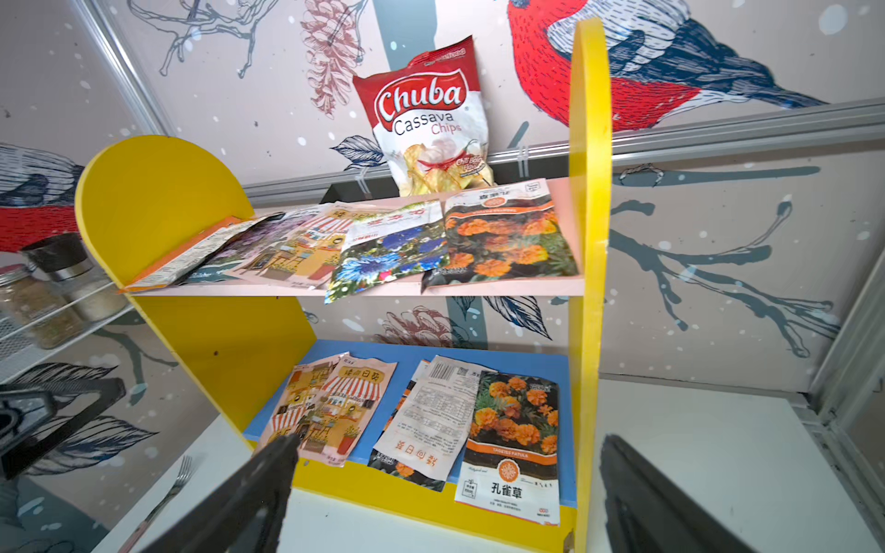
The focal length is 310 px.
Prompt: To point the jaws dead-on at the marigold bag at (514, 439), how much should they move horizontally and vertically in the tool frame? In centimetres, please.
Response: 8.7 cm to the right / 26.4 cm down

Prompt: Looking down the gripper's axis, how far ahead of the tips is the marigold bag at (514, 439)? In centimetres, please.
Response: roughly 20.3 cm

